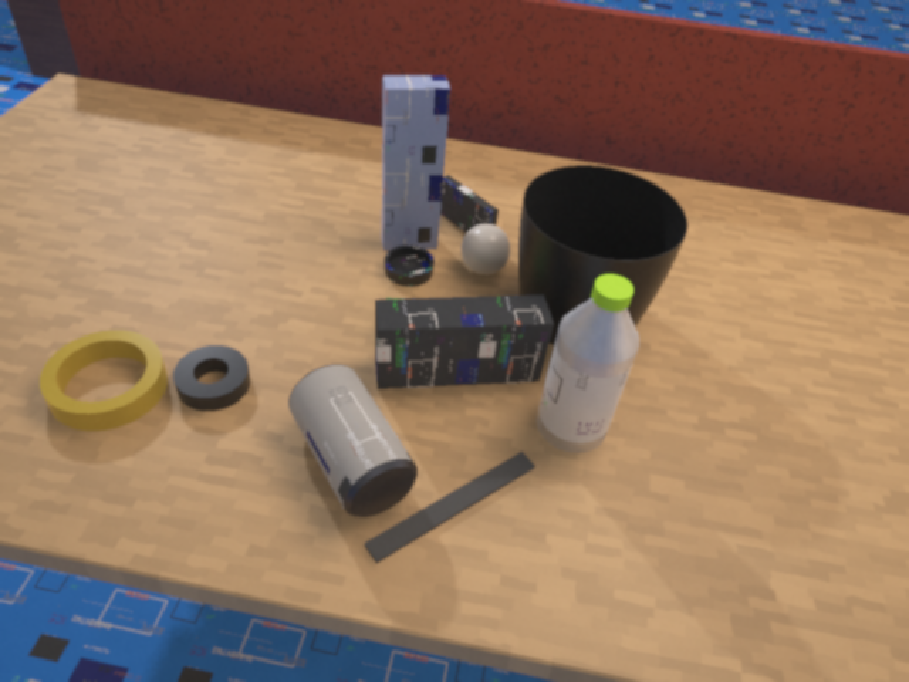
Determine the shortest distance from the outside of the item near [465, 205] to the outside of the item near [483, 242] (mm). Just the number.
11
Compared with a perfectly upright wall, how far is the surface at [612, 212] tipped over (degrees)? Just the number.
6
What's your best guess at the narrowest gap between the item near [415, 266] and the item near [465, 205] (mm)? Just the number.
73
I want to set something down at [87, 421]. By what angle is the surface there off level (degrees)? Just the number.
89
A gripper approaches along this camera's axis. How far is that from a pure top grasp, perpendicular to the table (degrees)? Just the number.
45
